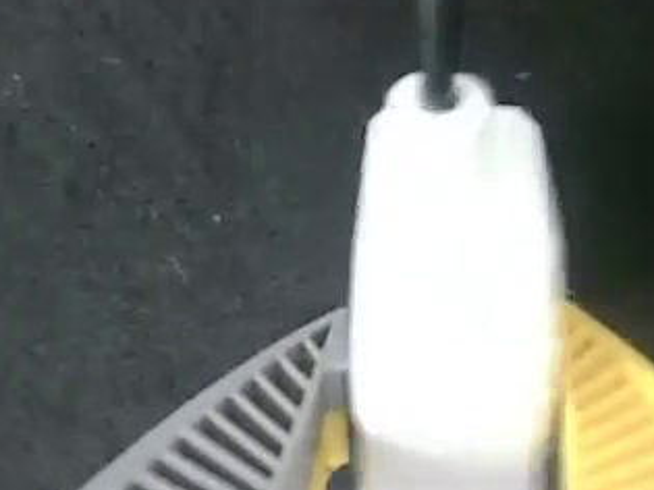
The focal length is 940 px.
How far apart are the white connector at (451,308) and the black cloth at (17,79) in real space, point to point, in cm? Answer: Roughly 8.3 cm.
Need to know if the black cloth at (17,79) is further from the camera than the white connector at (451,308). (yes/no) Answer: Yes
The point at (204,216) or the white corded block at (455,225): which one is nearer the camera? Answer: Going with the white corded block at (455,225).
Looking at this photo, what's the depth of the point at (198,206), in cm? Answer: Roughly 14.4 cm from the viewpoint.
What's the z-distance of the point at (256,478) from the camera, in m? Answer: It's roughly 0.096 m from the lens.
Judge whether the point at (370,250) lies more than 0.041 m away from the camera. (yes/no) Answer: Yes
